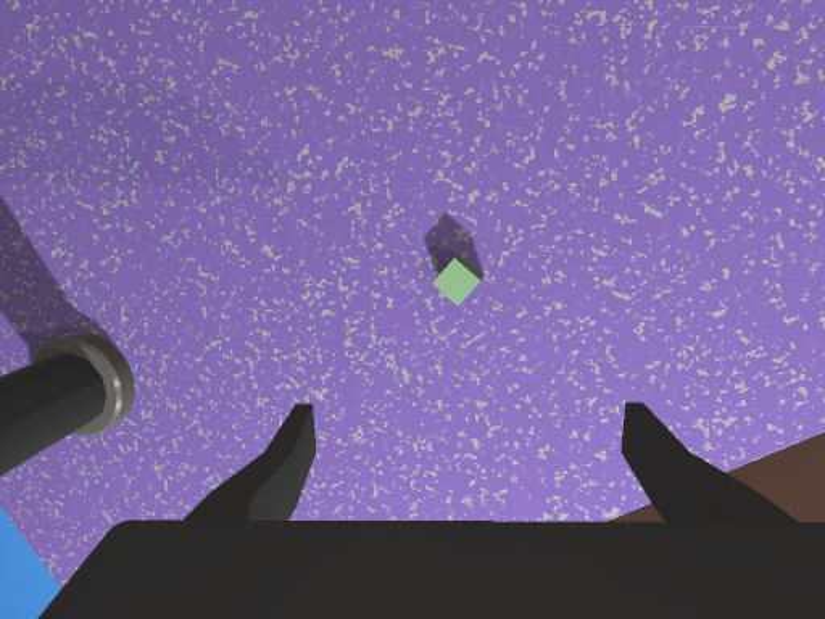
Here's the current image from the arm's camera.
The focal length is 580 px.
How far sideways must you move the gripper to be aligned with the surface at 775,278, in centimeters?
21.9 to the right
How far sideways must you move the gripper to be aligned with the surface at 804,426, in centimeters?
25.1 to the right
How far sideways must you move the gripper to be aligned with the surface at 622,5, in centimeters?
10.9 to the right
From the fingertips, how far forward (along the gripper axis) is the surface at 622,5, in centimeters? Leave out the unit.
25.8
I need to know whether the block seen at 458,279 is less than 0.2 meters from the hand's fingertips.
No.
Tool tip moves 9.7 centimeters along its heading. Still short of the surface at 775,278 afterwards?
Yes.
